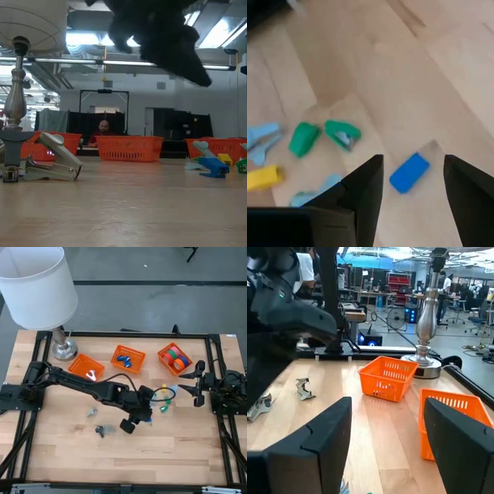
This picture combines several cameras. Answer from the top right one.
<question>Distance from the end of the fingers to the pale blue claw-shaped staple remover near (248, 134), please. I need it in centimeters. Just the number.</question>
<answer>21.1</answer>
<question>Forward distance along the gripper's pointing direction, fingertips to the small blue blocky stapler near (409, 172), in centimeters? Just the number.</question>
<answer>7.7</answer>
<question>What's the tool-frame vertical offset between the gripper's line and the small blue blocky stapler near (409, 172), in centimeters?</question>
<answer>5.2 down</answer>
